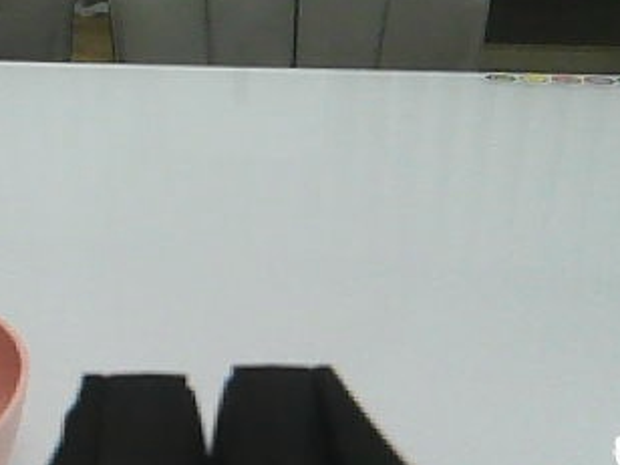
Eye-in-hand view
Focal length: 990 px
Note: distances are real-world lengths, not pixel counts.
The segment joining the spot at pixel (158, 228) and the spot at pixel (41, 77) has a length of 330 mm.
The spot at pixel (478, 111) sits 827 mm from the camera.
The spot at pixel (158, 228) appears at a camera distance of 602 mm.
